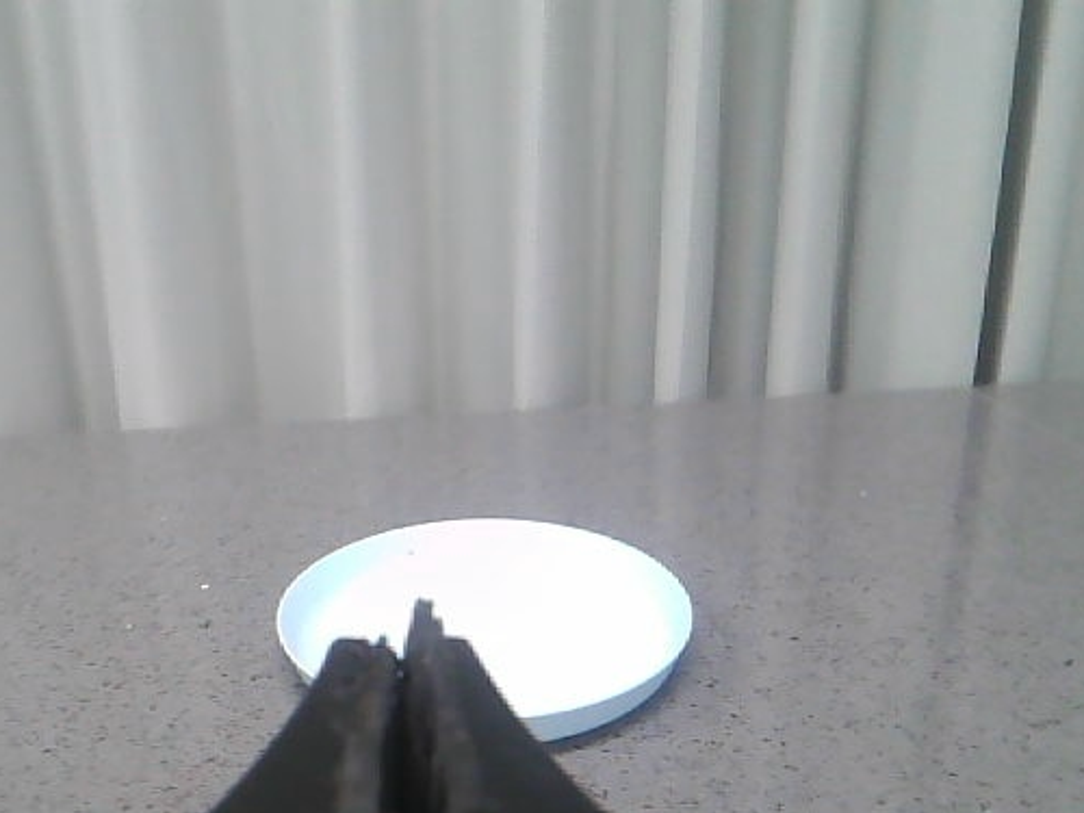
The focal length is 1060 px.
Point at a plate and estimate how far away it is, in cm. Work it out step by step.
Location: (573, 618)
Endpoints: (305, 571), (673, 661)
Apparent span = √((673 - 305)² + (661 - 571)²) = 379 px
Physical span ≈ 17.9 cm
Depth = focal length · physical span / apparent span = 1060 · 17.9 / 379 = 50.1 cm
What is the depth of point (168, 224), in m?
0.761
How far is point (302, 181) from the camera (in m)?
0.756
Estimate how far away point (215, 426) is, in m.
0.816
